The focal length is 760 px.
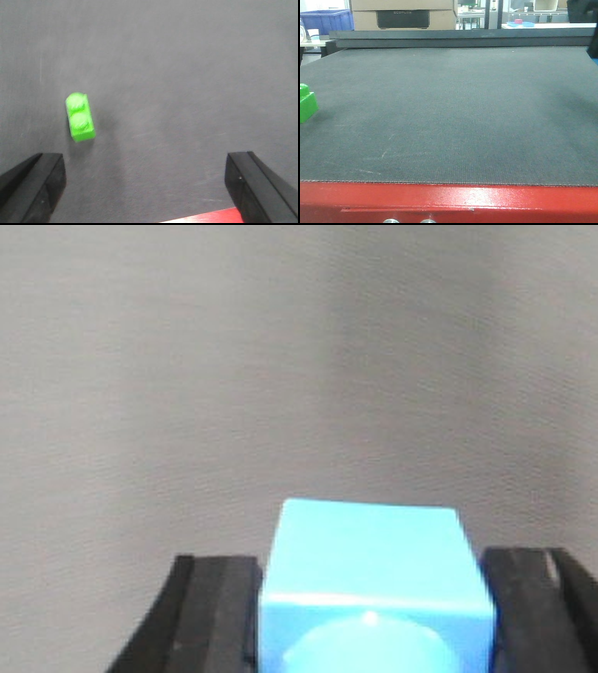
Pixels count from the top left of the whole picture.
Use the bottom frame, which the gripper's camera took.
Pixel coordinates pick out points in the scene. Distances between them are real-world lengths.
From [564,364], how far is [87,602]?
6.53 inches

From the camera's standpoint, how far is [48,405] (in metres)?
0.249

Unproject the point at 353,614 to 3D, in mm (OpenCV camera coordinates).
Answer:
(7, 20, 92)

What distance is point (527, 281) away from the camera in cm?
23.6

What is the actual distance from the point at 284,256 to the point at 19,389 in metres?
0.094

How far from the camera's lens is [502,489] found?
23.5 centimetres

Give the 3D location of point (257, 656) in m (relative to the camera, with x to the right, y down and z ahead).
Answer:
(-0.005, 0.025, 0.093)

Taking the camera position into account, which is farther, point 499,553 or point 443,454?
point 443,454

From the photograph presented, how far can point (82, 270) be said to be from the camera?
249 mm

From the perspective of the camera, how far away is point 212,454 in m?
0.244

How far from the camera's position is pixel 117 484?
247 mm

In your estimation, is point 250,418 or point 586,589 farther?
point 250,418

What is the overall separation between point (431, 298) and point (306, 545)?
155mm

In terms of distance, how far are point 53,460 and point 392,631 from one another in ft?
0.596

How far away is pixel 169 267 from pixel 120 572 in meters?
0.097

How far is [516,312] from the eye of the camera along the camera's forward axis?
236 millimetres

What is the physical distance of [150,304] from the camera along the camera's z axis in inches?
9.73

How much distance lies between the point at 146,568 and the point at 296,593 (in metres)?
0.161

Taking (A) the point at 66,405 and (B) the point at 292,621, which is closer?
(B) the point at 292,621

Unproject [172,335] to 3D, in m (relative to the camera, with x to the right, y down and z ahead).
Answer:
(-0.040, -0.036, 0.246)

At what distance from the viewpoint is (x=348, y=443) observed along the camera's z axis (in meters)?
0.240
